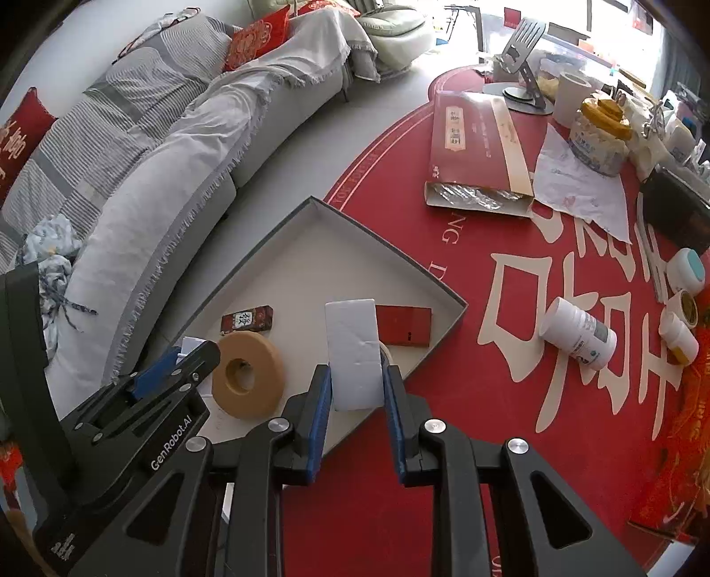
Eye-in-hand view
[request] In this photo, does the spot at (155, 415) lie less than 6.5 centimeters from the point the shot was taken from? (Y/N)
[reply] N
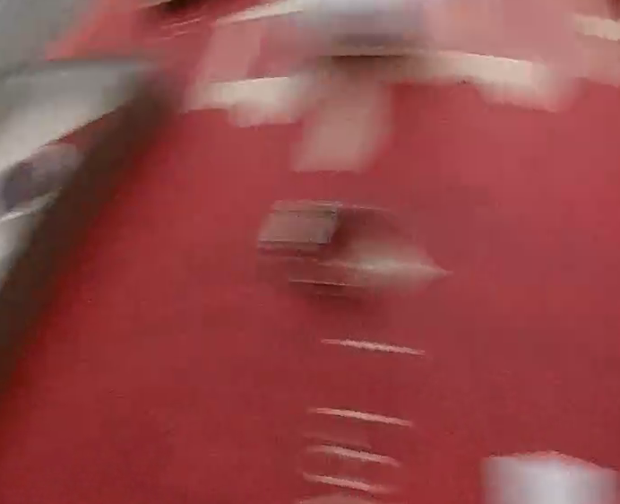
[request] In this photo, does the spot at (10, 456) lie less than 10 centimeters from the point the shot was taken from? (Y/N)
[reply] N
